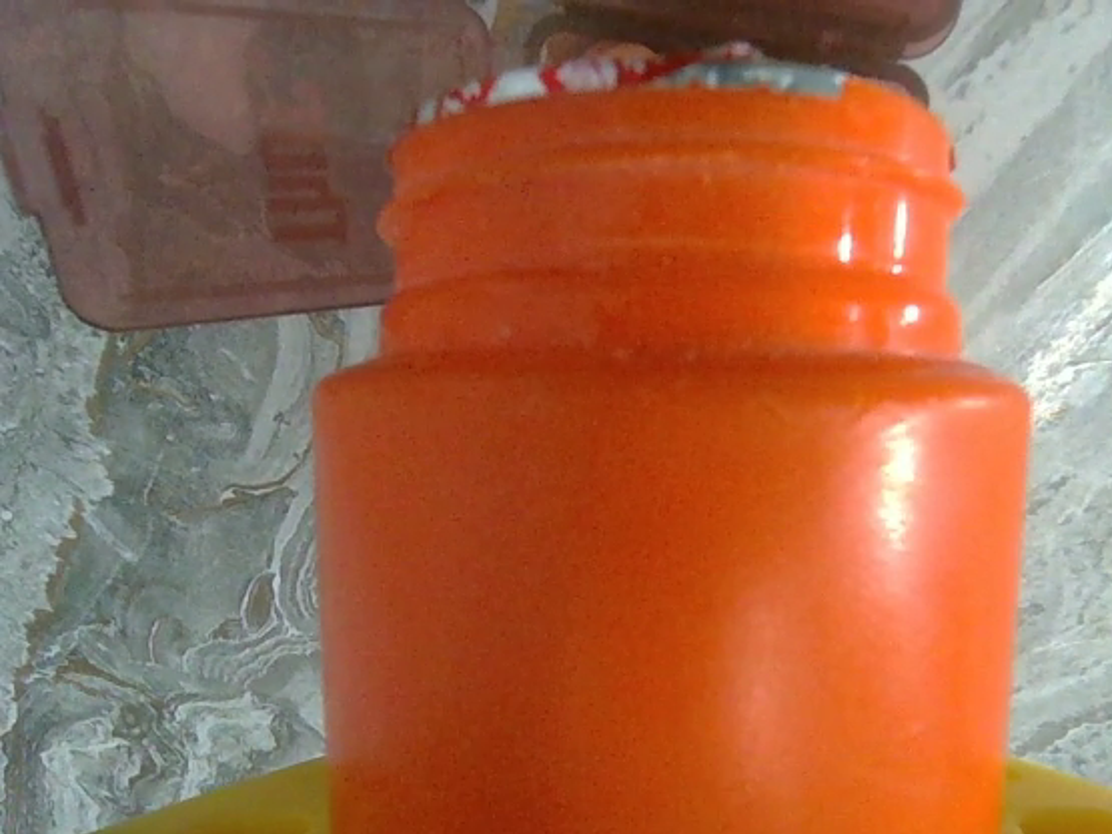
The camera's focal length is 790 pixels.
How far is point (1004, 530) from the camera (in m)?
0.059
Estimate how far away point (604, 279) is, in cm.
5.4
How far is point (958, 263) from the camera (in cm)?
10.0
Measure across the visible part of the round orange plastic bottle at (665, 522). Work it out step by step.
True size ≈ 5.4 cm
Endpoints: (319, 522), (1020, 522)
Size in the image = 1020 - 319 = 701 px
